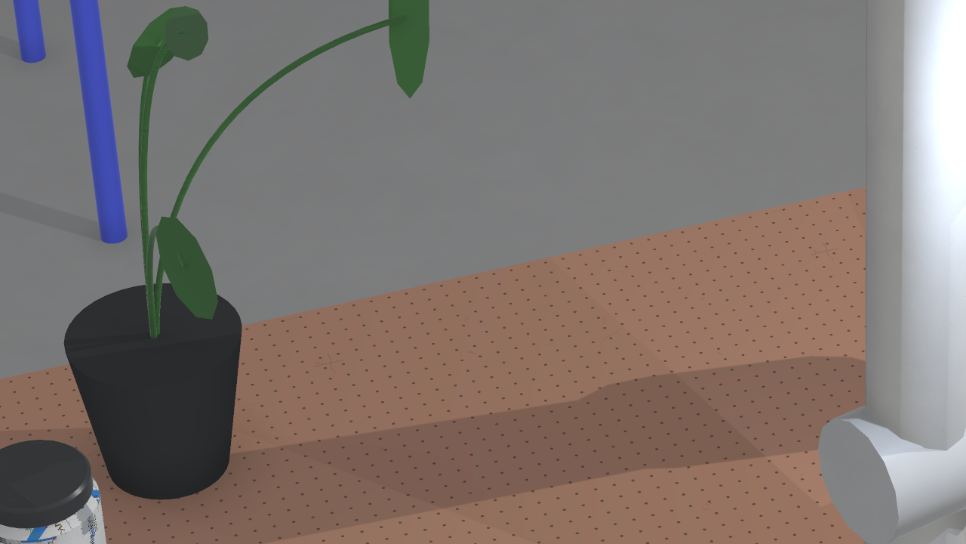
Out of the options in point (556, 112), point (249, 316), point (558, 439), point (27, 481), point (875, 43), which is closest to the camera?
point (875, 43)

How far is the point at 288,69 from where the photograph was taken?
7.392 ft

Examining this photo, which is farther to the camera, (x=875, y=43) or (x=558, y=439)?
(x=558, y=439)

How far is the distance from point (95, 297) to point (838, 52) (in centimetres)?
87.3

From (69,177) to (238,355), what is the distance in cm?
161.1

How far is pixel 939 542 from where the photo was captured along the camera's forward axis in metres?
2.109

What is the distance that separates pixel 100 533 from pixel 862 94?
187.2cm

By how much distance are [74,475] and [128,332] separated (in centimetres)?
14.4

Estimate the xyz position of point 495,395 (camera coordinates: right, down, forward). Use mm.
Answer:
(8, 80, 2412)

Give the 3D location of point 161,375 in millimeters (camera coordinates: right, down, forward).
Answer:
(-197, 64, 2278)

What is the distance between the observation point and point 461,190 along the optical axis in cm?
383.5

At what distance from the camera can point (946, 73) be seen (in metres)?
1.934

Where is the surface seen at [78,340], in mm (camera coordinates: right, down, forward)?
(-252, 43, 2313)

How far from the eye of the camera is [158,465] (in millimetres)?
2318

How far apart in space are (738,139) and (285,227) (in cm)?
48.7

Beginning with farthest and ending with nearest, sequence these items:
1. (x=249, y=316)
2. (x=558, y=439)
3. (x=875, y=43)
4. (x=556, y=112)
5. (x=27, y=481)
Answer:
1. (x=556, y=112)
2. (x=249, y=316)
3. (x=558, y=439)
4. (x=27, y=481)
5. (x=875, y=43)

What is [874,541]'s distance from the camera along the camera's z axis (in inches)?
82.60

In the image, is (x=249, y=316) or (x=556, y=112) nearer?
(x=249, y=316)

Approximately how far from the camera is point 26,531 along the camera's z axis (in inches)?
86.09

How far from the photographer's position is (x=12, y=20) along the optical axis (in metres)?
4.164

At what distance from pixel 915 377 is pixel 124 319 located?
546 millimetres

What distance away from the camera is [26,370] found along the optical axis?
3.613 metres
